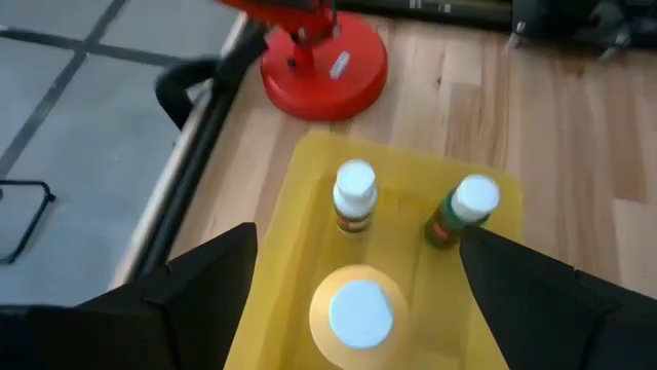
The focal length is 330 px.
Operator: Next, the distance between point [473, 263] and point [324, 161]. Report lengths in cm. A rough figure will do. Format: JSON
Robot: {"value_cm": 25}
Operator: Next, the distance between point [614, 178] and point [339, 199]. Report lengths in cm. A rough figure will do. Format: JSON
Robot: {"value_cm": 29}
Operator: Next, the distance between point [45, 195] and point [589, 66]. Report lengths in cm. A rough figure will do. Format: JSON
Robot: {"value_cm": 163}
